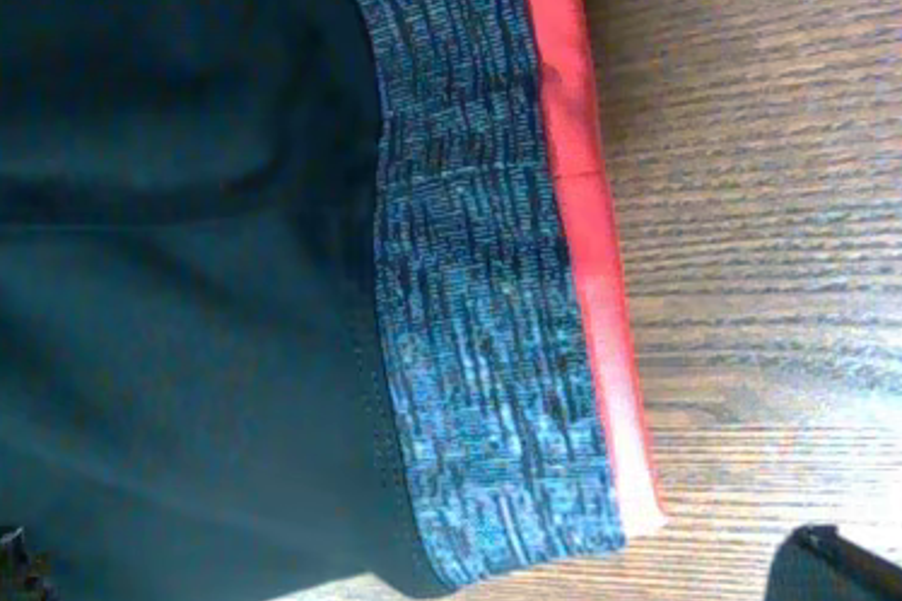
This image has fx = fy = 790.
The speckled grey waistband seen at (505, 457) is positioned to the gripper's right.
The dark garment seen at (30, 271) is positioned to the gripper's left.
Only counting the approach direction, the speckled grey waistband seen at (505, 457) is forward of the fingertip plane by 4 centimeters.
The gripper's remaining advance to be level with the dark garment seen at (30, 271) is 10 centimeters.
